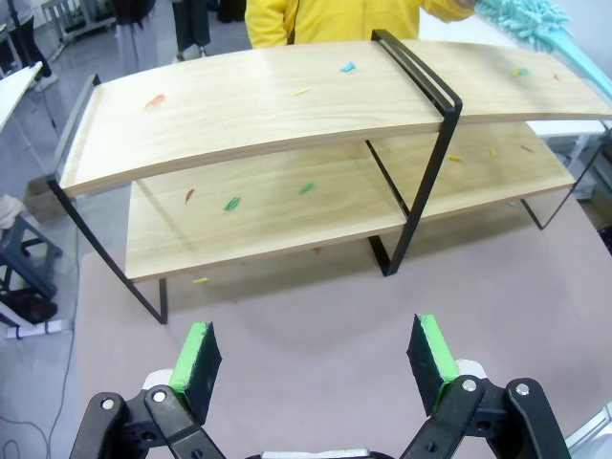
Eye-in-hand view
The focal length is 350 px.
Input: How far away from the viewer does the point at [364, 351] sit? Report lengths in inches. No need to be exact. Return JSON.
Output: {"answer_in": 21}
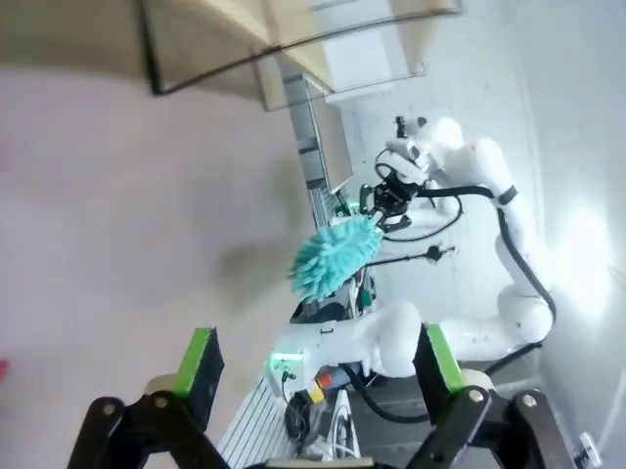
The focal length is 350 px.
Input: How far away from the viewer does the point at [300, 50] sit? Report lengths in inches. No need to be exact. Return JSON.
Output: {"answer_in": 17}
